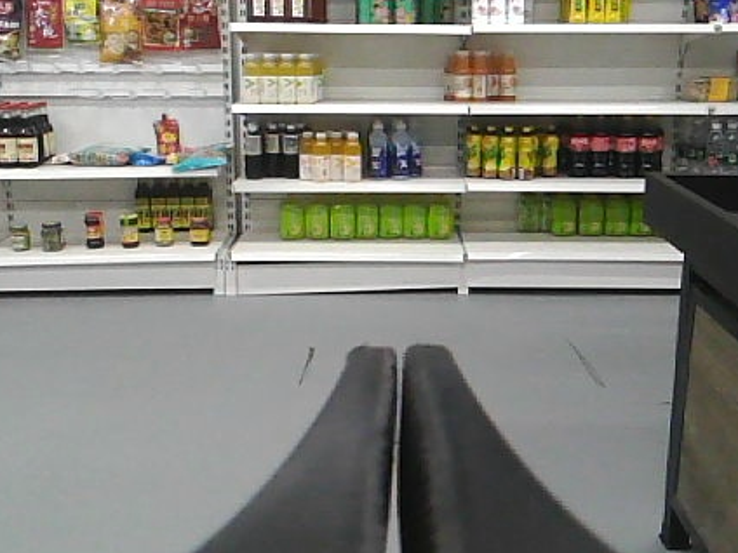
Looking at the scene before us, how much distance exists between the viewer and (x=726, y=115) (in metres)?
3.16

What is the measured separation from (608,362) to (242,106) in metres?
1.54

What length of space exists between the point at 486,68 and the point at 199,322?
4.613 ft

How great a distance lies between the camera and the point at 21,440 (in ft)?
7.12

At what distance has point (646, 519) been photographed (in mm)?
1824

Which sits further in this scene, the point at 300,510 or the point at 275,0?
the point at 275,0

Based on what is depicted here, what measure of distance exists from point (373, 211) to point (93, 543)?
6.008 ft

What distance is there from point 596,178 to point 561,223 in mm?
232

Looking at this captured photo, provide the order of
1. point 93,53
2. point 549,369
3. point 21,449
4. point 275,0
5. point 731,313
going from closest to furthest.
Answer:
point 731,313 → point 21,449 → point 549,369 → point 275,0 → point 93,53

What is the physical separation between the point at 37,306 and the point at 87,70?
93.6 cm

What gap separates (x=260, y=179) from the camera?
10.687 ft

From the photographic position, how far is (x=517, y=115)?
11.029 feet

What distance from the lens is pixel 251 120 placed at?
326.3 centimetres

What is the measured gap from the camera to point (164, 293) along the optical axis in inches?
127.98

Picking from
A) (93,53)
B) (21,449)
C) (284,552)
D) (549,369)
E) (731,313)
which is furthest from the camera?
(93,53)

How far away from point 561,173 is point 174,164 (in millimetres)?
1470

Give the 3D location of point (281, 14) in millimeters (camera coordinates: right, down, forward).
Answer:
(-317, -937, 3026)

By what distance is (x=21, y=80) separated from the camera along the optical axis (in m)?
3.37

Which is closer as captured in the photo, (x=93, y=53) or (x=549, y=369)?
(x=549, y=369)

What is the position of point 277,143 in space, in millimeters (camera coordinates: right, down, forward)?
(-348, -502, 3233)

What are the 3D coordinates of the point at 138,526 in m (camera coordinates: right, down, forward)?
(-0.461, 0.497, 1.816)

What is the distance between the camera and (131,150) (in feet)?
10.77

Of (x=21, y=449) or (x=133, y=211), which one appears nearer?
(x=21, y=449)
